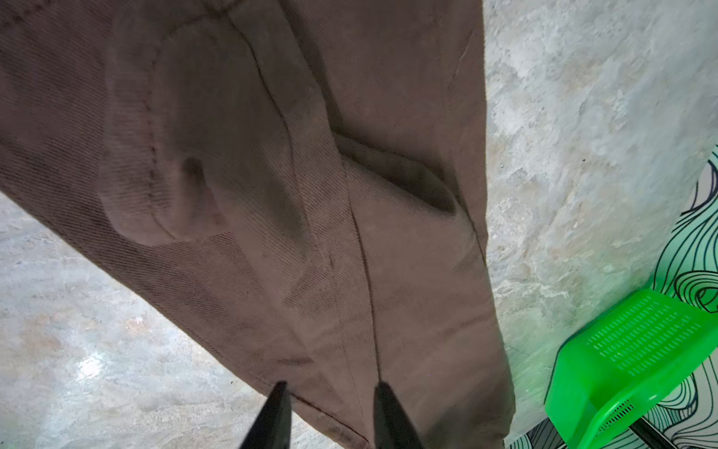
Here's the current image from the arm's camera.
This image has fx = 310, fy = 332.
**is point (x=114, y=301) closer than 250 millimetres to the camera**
Yes

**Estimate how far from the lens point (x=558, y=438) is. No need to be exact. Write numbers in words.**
Eight hundred seventy-one millimetres

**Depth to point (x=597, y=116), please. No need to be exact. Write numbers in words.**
Two hundred sixty-four millimetres

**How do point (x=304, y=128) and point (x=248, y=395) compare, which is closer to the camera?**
Point (x=304, y=128)

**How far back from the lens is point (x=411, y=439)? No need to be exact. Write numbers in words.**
Seventy-one millimetres

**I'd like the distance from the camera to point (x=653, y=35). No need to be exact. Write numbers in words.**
Two hundred forty-three millimetres

